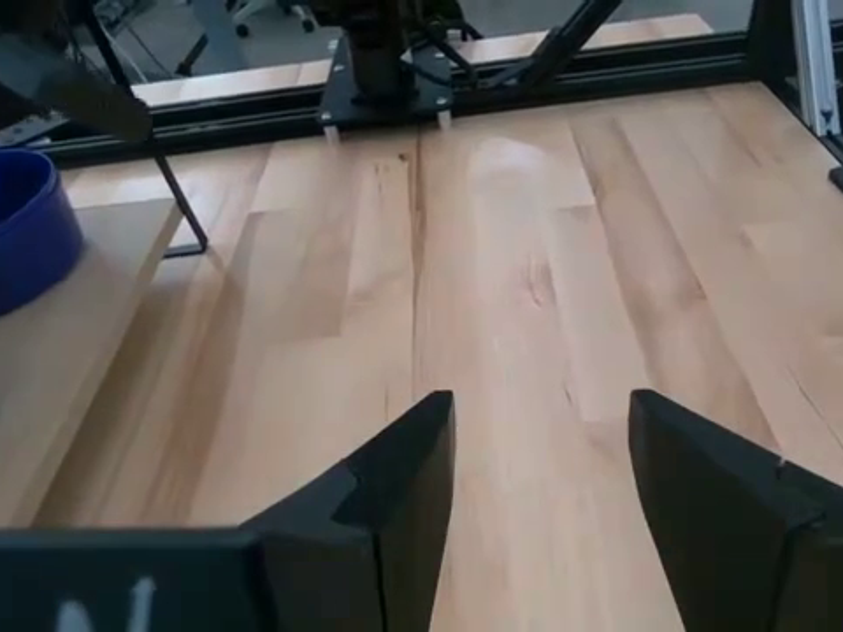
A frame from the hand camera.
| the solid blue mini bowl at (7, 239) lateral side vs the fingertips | Left. |
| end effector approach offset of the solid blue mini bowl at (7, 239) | 8.2 in. |
